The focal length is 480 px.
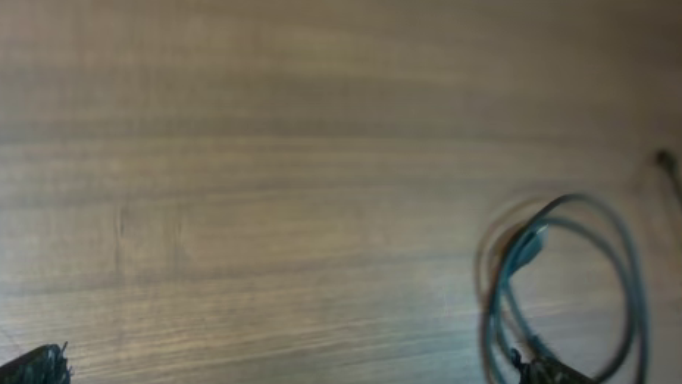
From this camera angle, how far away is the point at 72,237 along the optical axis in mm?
272

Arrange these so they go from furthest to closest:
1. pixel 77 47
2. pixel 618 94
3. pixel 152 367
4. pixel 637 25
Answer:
1. pixel 637 25
2. pixel 618 94
3. pixel 77 47
4. pixel 152 367

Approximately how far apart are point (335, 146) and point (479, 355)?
7.49 inches

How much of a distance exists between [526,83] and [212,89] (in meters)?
0.30

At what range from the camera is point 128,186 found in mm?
294

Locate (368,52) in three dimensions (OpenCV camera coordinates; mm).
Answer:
(22, -115, 402)

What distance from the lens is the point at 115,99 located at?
1.005ft

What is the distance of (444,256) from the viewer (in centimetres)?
37.5

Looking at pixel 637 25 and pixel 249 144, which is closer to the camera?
pixel 249 144

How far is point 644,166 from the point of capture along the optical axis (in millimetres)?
500

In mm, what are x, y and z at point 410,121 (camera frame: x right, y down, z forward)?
(56, -57, 399)

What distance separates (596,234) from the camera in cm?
44.6

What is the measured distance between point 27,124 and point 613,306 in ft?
1.57

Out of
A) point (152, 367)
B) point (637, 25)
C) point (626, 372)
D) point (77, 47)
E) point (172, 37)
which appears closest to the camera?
point (152, 367)

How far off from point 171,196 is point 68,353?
110 millimetres

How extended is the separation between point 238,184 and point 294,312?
94 mm

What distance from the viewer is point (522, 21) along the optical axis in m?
0.49

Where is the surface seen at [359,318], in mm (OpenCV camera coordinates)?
(12, 88, 332)

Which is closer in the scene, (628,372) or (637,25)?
(628,372)

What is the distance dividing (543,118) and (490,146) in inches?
2.96

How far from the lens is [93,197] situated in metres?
0.28

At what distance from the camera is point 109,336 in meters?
0.27

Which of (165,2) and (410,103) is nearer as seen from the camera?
(165,2)
